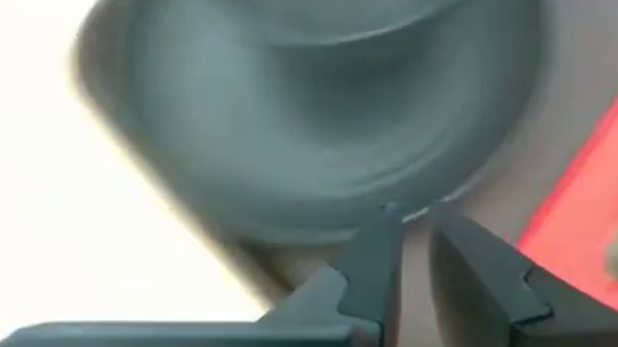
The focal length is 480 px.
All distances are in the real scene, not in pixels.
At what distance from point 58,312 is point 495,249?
258 mm

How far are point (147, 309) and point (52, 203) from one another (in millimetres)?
88

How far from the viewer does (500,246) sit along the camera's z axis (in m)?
0.080

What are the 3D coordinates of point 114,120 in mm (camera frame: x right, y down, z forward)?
(-104, -29, 273)

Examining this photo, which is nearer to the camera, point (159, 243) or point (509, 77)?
point (509, 77)

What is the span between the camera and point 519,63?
9.06 inches

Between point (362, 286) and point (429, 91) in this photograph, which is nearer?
point (362, 286)

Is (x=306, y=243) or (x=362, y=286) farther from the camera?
(x=306, y=243)

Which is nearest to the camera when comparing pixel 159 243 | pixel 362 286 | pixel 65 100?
pixel 362 286

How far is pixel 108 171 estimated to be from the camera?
29.2cm

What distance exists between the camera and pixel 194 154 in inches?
10.58

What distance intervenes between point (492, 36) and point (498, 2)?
0.020m

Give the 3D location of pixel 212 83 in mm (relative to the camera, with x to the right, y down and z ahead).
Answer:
(-55, -52, 284)

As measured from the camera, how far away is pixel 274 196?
0.255m

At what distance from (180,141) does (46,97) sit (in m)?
0.108

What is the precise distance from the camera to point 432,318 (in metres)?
0.228

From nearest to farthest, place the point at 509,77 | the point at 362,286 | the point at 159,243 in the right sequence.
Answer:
1. the point at 362,286
2. the point at 509,77
3. the point at 159,243

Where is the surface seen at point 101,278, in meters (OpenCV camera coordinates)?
(-0.109, 0.055, 0.272)

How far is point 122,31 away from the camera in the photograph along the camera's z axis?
29.0 cm

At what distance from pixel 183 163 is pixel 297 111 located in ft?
0.220

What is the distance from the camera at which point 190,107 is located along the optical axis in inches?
11.03

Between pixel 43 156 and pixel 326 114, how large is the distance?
0.565ft

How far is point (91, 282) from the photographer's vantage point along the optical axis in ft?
0.894
